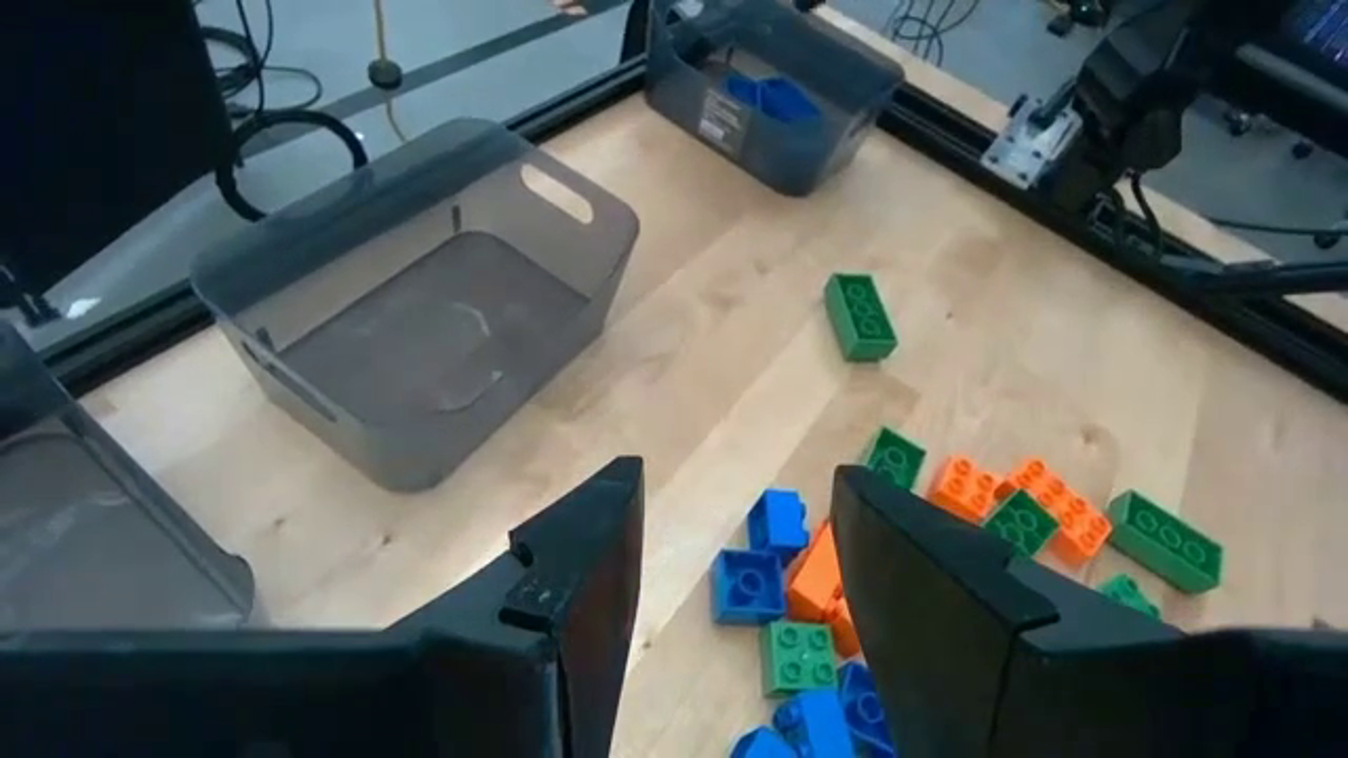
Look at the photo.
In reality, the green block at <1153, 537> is 3.7 cm wide.
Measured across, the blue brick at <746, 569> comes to 3.6 cm.
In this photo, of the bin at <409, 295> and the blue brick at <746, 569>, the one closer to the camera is the blue brick.
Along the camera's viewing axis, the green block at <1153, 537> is 42.3 cm out.
